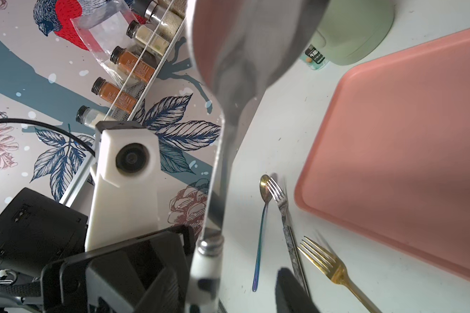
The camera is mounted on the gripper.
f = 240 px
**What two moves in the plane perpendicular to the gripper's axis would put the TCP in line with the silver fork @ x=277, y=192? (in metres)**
0.103 right, then 0.205 down

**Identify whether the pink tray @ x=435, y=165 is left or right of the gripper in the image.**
right

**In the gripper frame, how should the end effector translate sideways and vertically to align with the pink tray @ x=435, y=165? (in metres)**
0.235 right, then 0.052 down

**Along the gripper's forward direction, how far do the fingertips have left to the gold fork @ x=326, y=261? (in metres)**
0.162

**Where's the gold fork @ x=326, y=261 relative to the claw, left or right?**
right

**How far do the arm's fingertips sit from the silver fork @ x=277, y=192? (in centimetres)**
40.0

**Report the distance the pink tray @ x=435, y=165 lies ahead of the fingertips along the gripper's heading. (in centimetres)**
16.9

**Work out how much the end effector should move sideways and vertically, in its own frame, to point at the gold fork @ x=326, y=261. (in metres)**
0.137 right, then 0.188 down

